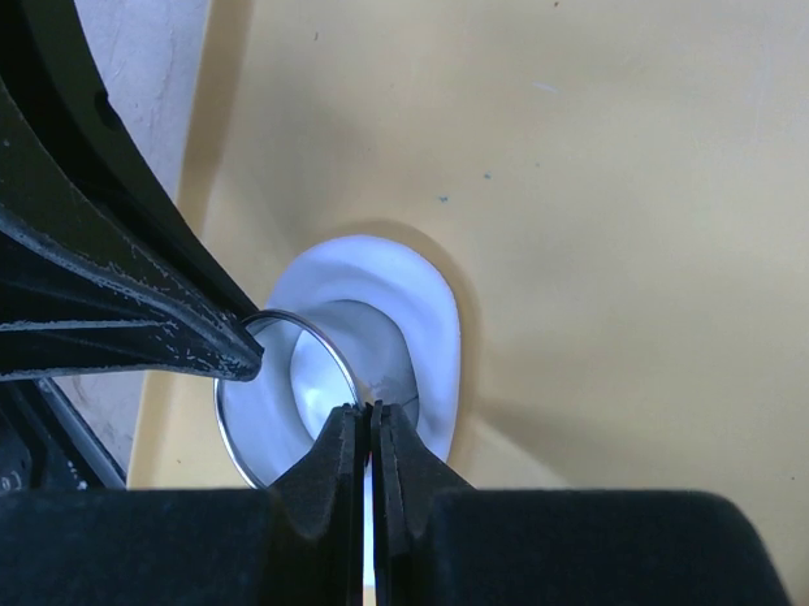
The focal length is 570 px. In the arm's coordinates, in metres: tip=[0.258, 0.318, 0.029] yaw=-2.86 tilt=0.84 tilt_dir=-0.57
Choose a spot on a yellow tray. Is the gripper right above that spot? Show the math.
Yellow tray: at (630, 147)
Spot straight below the gripper: (404, 384)
Gap right in the image ≈ 0.053 m
Gap up in the image ≈ 0.064 m
Image right, in the arm's axes = (cos(yaw), sin(yaw)) = (cos(-2.86), sin(-2.86)) = (-0.961, -0.278)
Image up, in the arm's axes = (-sin(yaw), cos(yaw)) = (0.278, -0.961)
Move = gap right × image right + gap up × image up = 0.053 × (-0.961, -0.278) + 0.064 × (0.278, -0.961) = (-0.033, -0.076) m
Target = tip + move = (0.258, 0.318) + (-0.033, -0.076) = (0.225, 0.242) m
Distance to move = √((-0.033)² + (-0.076)²) = 0.083 m
Lined up (within 0.02 m)? 0.083 ≥ 0.02, so no
